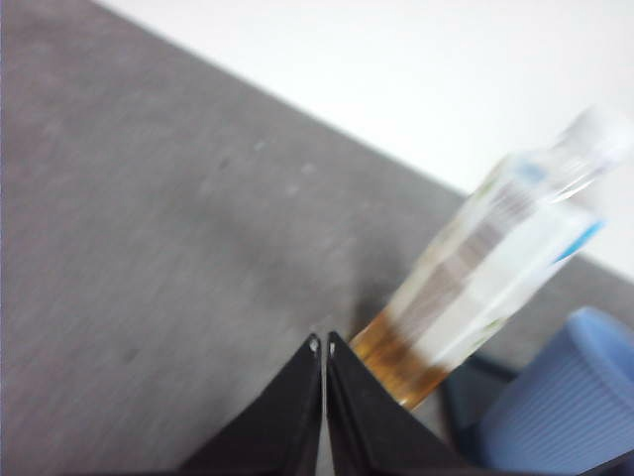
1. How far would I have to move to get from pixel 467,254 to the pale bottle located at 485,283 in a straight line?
1.9 centimetres
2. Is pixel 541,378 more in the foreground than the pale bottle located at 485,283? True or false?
false
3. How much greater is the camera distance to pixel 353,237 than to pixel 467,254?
22.4 centimetres
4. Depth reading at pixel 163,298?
29.1 centimetres
